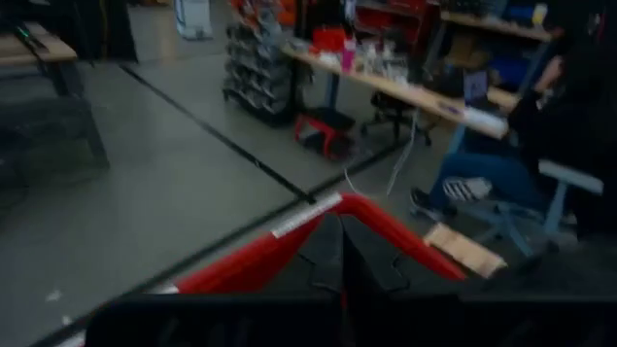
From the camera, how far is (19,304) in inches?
58.23

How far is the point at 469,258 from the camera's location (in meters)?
0.770

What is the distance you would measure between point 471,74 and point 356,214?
1.733m

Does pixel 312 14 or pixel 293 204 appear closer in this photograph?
pixel 293 204

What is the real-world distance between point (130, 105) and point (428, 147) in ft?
9.953

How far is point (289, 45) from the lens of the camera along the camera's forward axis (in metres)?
2.675

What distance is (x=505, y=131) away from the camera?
1.633 m

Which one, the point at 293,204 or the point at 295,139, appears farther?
the point at 295,139

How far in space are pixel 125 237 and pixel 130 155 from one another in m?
0.938

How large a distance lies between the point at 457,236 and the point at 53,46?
7.597 ft

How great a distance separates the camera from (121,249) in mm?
1793

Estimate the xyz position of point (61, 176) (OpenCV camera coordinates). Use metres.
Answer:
(-1.771, 0.021, 2.248)

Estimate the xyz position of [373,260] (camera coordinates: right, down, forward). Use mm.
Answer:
(15, 19, 70)

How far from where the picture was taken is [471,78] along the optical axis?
188.3 centimetres

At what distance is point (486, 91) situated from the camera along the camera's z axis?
2.002m

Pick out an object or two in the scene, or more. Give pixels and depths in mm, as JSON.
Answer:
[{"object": "chair", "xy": [556, 206], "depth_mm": 1506}]

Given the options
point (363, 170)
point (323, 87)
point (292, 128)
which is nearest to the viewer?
point (363, 170)

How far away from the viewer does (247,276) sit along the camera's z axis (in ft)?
1.460
